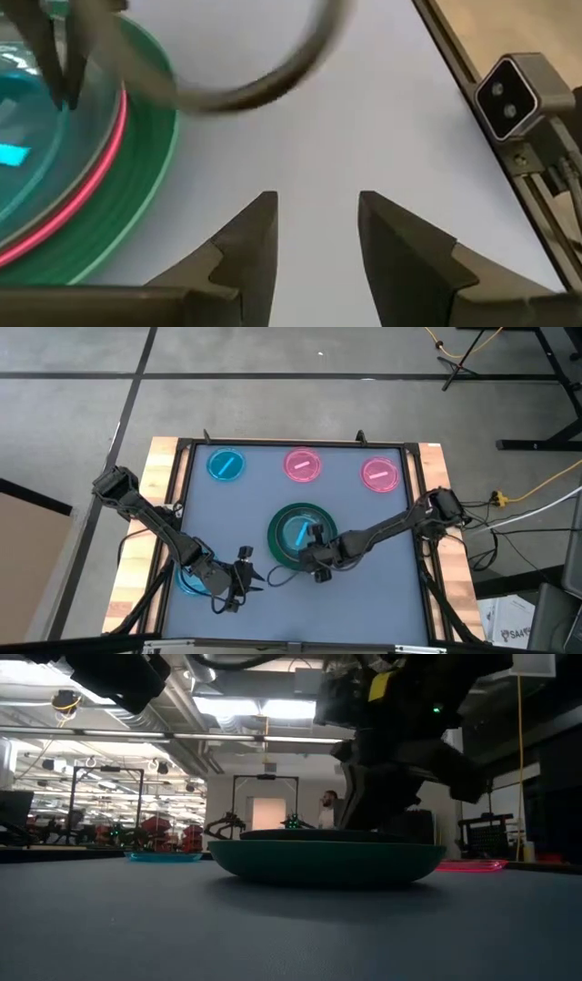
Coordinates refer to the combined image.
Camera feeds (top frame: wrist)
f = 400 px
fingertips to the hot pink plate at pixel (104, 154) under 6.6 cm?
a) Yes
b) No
b
